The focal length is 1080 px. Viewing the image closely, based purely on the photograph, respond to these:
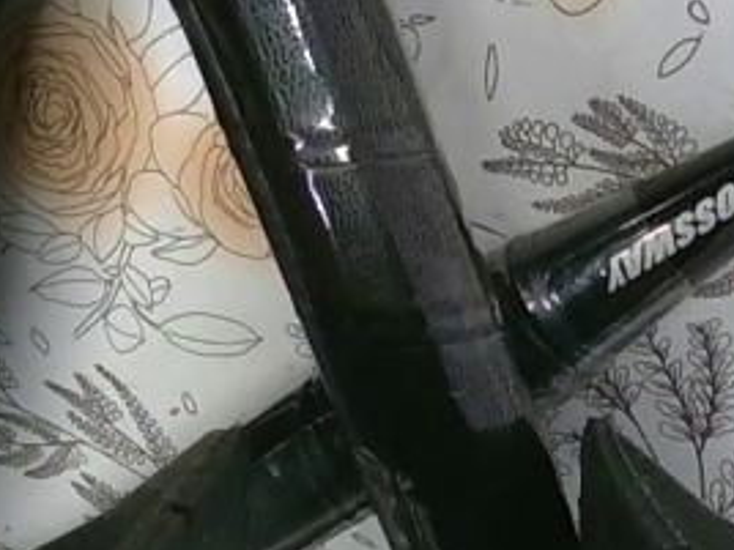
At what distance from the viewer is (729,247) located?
0.144 metres

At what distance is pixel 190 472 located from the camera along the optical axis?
123 mm

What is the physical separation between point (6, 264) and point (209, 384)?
0.048 m

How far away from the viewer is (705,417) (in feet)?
0.551

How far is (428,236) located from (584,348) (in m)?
0.032

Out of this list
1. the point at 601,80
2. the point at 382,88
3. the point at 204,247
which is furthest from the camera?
the point at 204,247

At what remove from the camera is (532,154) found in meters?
0.168

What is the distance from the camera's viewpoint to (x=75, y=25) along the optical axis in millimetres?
195

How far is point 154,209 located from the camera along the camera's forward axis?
7.81 inches

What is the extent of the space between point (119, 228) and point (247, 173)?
0.072 m

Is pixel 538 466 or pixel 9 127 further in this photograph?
pixel 9 127

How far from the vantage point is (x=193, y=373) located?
0.205 metres

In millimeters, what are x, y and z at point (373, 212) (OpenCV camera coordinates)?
(1, -8, 131)

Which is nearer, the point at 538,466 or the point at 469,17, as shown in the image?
the point at 538,466

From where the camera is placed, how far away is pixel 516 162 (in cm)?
16.9

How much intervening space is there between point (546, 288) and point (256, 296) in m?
0.064

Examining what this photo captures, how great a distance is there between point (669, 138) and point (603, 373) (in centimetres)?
3.9

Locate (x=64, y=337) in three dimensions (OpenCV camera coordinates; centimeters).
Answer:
(-5.9, 1.3, 21.5)

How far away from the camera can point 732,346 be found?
0.164m

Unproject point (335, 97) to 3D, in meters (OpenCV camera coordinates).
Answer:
(-0.004, -0.021, 0.130)

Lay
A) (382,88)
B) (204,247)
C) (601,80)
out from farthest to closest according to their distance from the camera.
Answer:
(204,247)
(601,80)
(382,88)

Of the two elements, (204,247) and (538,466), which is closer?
(538,466)

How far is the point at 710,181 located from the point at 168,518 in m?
0.083
